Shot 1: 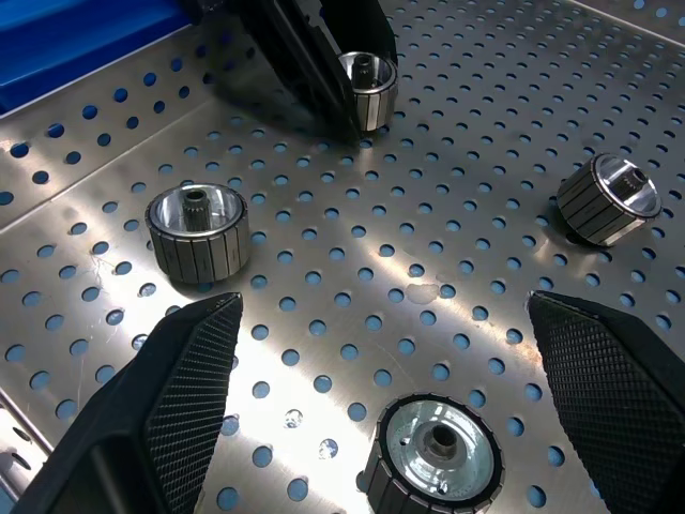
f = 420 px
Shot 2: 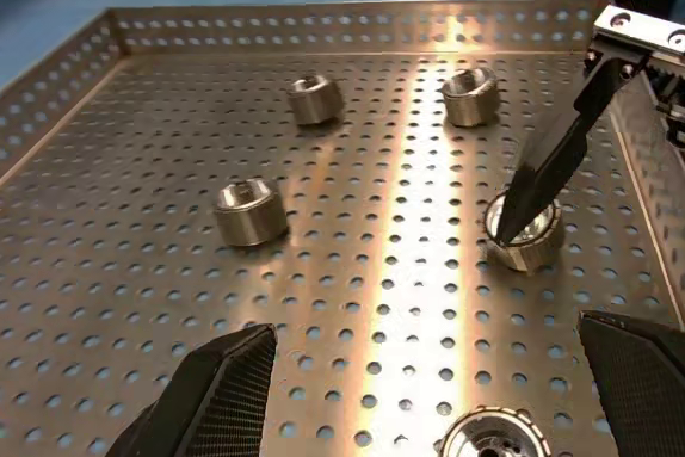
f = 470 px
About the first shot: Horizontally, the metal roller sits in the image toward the left.
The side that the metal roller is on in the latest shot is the right.
